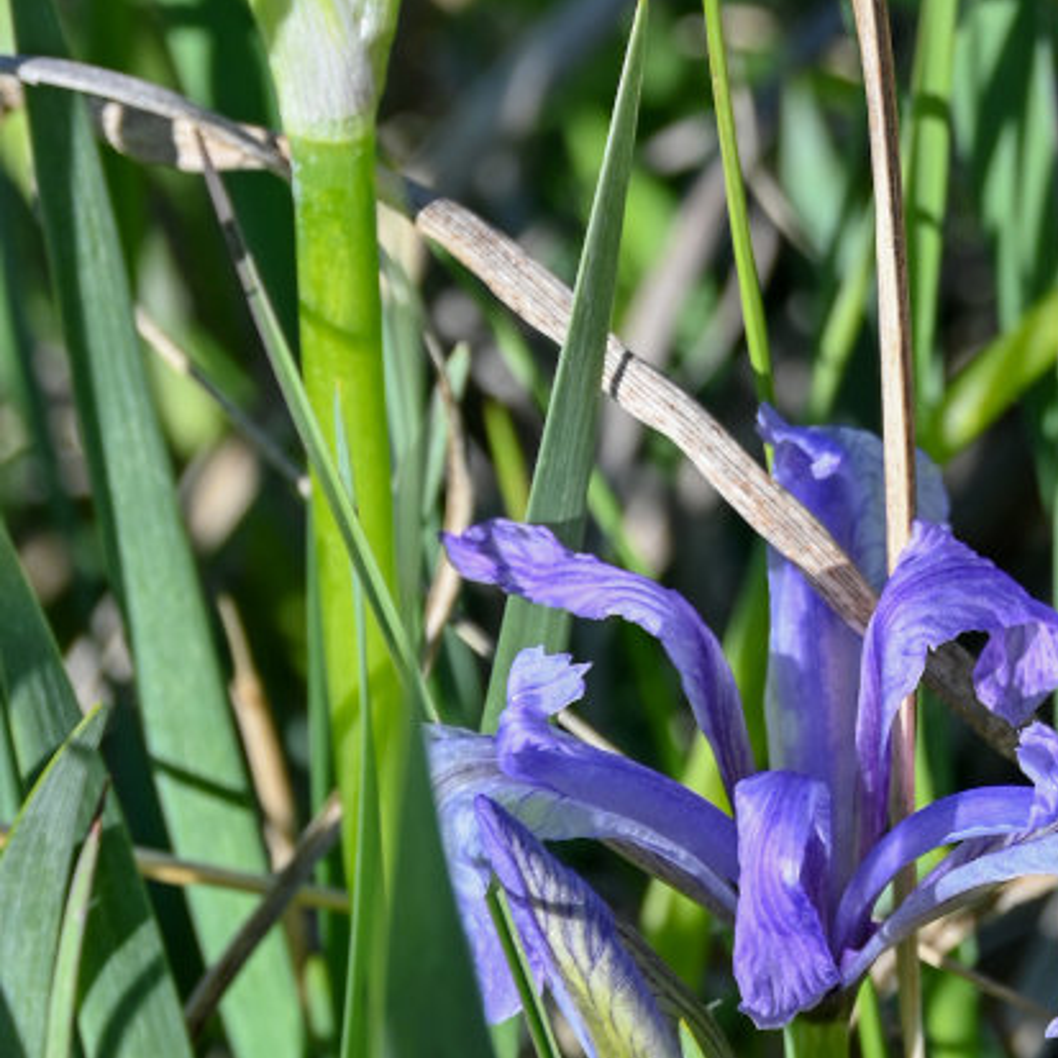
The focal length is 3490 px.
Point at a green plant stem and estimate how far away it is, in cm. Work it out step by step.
Pixel: (352, 439)
Edges: (336, 126), (357, 859)
Apparent size = sqrt((357 - 336)^2 + (859 - 126)^2) = 733 px
Real size ≈ 4.8 cm
Distance = focal length * real size / apparent size = 3490 * 4.8 / 733 = 22.9 cm
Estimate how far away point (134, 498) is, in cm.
25.6
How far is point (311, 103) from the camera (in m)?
0.228
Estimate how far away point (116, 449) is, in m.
0.254
